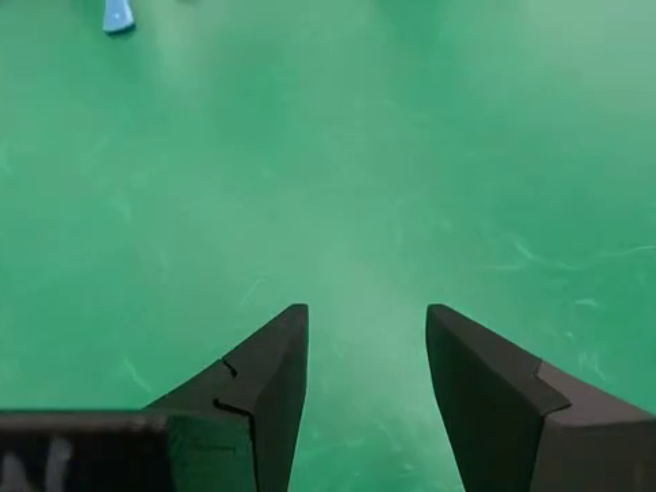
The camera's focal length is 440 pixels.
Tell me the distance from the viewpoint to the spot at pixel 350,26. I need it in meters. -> 0.278
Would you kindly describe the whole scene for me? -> The view looks down on a green, slightly scuffed surface that is mostly empty. Two dark gripper jaws reach in from the bottom edge, and part of a light blue object shows at the top left.
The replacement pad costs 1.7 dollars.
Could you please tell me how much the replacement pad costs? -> The replacement pad costs 1.7 dollars.
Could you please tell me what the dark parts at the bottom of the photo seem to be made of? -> They seem to be made of a dark, matte plastic.
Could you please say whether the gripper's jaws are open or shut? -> They are open.
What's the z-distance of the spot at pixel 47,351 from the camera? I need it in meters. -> 0.191
